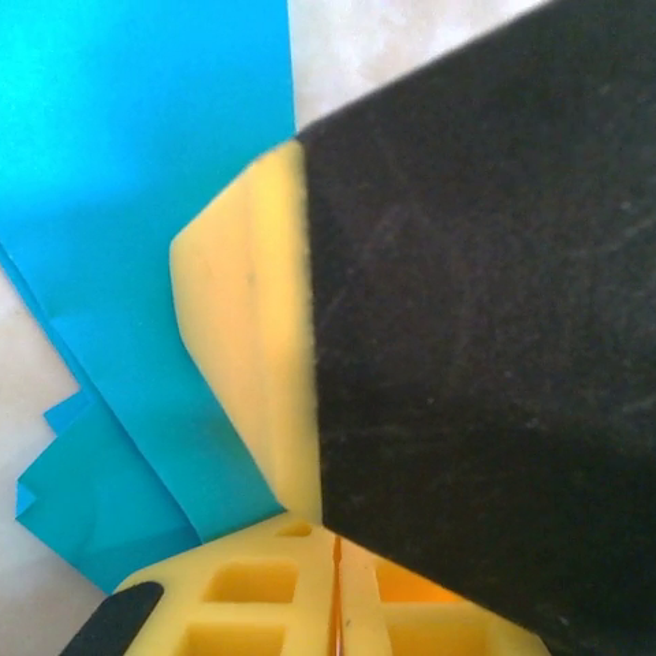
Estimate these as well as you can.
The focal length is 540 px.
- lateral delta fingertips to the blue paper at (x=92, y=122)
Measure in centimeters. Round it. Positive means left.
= 3
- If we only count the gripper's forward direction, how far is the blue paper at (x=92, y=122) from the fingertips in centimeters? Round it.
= 1
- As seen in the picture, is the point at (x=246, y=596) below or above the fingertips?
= below
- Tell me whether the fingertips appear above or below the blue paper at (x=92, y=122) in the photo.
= below
